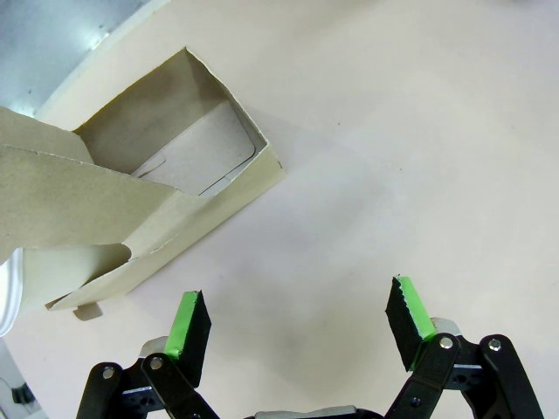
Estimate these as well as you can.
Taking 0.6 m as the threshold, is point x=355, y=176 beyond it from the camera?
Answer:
no
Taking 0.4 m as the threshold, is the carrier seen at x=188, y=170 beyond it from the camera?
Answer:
no
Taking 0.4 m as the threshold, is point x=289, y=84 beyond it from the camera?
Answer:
no
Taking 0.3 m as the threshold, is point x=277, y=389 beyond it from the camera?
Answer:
no
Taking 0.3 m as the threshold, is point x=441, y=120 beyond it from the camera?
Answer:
no
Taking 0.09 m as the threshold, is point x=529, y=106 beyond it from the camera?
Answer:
yes
